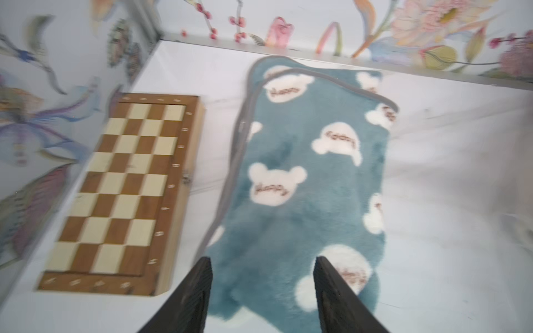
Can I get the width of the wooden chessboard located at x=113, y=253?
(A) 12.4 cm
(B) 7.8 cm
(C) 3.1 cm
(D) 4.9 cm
A
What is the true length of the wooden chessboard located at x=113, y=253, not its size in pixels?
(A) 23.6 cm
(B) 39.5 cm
A
